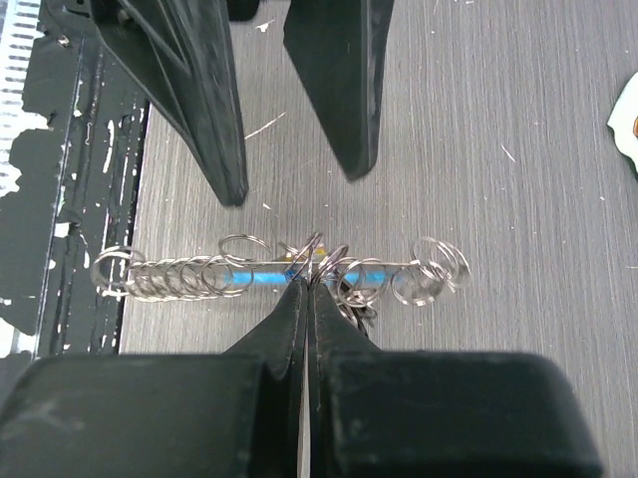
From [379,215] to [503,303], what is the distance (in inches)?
6.14

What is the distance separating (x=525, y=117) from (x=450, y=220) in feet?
0.53

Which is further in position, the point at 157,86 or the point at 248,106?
the point at 248,106

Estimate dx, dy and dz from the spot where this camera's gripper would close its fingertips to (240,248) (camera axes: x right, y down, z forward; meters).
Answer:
(-0.064, -0.013, 0.208)

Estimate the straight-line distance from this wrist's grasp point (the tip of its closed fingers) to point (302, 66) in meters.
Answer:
0.09

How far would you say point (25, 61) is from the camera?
0.35m

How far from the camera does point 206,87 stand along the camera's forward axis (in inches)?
3.96

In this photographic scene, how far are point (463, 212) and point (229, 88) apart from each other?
1.146ft

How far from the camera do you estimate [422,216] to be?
0.40 m

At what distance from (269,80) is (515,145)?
0.905 ft

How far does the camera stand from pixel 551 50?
1.513 feet

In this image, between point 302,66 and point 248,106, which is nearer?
point 302,66

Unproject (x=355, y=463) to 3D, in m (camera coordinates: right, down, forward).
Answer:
(0.003, 0.018, 0.031)

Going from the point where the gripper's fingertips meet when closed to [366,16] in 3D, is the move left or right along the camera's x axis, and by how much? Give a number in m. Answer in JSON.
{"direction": "right", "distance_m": 0.018}

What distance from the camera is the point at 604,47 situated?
0.48 meters

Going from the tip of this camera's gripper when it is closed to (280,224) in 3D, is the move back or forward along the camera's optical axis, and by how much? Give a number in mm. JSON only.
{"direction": "forward", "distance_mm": 218}

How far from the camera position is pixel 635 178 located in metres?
0.45

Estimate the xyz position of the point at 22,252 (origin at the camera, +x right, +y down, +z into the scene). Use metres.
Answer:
(-0.242, 0.007, 0.322)

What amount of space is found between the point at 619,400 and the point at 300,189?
0.39 metres

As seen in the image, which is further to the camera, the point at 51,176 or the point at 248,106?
the point at 248,106

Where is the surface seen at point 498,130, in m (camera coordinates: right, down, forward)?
(0.204, -0.124, 0.429)

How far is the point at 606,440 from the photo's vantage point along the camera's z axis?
38.9cm

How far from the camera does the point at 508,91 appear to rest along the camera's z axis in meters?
0.44

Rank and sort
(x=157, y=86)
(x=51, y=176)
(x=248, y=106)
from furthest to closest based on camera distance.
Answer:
1. (x=248, y=106)
2. (x=51, y=176)
3. (x=157, y=86)

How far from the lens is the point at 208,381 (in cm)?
3.3

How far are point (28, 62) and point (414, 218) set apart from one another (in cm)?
38.5

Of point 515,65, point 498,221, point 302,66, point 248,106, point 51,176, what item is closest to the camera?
point 302,66
